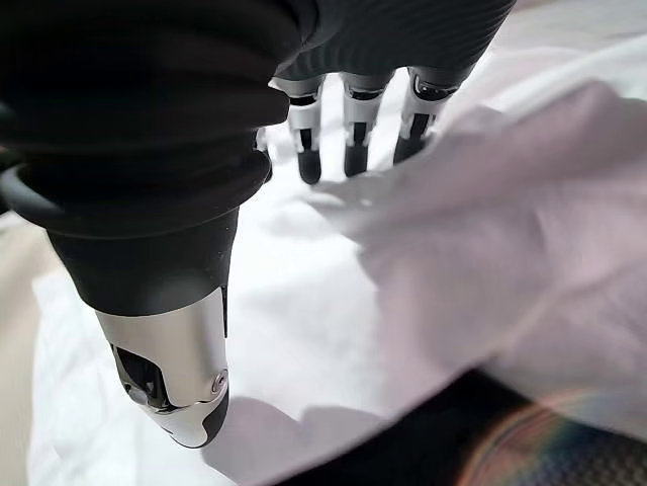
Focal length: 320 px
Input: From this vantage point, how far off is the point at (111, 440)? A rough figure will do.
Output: Looks like 14 centimeters.
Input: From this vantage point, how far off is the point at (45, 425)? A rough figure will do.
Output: Looks like 15 centimeters.
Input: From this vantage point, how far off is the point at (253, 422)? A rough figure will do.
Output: Looks like 12 centimeters.
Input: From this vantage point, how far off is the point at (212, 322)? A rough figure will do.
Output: Looks like 7 centimeters.
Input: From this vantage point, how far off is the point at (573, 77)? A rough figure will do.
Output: Looks like 13 centimeters.
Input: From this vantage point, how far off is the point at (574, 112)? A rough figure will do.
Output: Looks like 13 centimeters.
